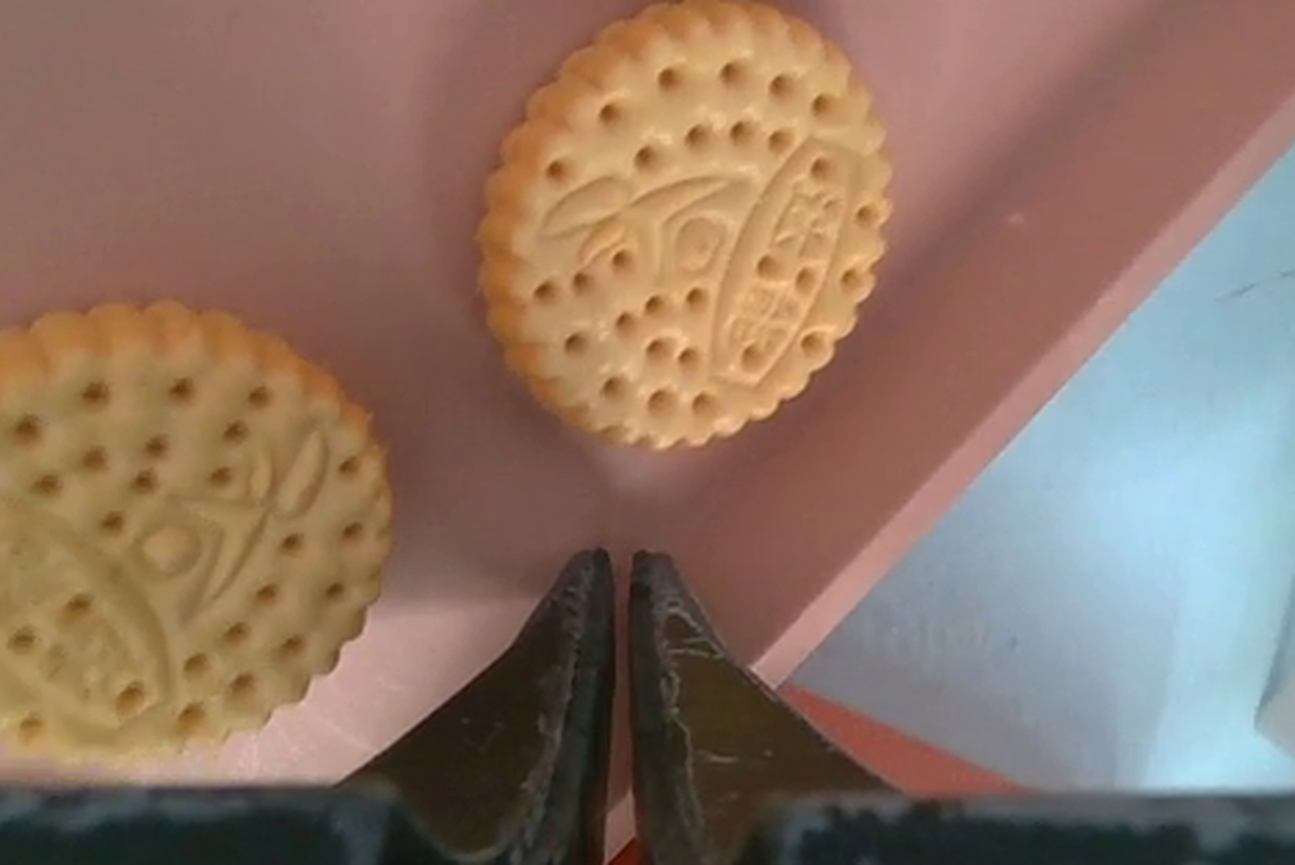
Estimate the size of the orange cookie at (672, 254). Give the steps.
Real size: about 4.6 cm
Endpoints: (608, 437), (762, 5)
Size in pixels = sqrt((762 - 608)^2 + (437 - 5)^2) = 459 px
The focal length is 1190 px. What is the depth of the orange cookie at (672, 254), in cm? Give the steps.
Depth = focal length * real size / size in pixels = 1190 * 4.6 / 459 = 11.9 cm
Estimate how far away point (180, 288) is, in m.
0.108
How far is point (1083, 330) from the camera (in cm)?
14.5
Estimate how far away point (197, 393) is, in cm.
10.3
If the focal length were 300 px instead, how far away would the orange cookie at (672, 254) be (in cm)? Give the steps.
Depth = focal length * real size / size in pixels = 300 * 4.6 / 459 = 3.0 cm
